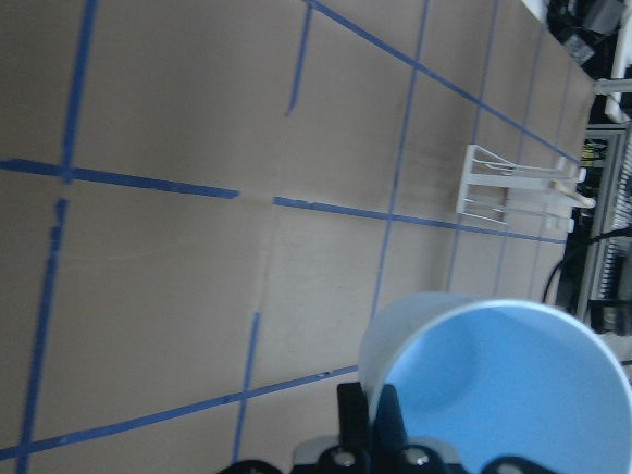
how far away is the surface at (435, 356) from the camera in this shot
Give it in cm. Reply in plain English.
Estimated at 22.0 cm.
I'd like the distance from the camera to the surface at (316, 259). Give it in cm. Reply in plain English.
Its depth is about 67.3 cm.
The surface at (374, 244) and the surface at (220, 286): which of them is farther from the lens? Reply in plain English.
I'd go with the surface at (374, 244).
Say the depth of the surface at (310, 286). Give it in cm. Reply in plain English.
Depth: 67.4 cm.
